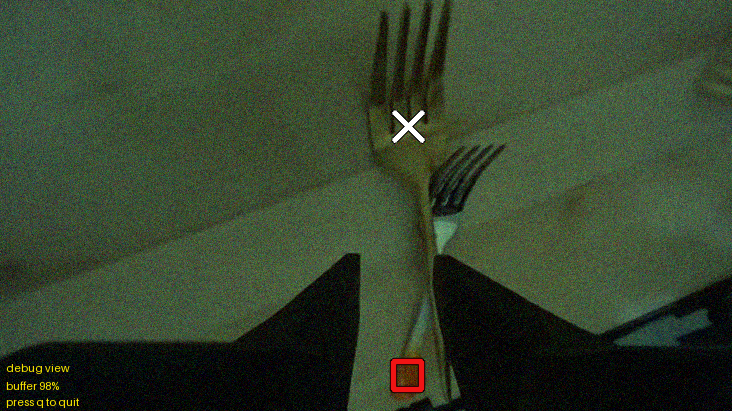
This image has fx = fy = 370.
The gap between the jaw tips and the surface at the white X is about 0.050 m.
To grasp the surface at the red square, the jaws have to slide right.
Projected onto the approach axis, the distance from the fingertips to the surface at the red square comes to 0.075 m.
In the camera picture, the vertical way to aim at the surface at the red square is down.
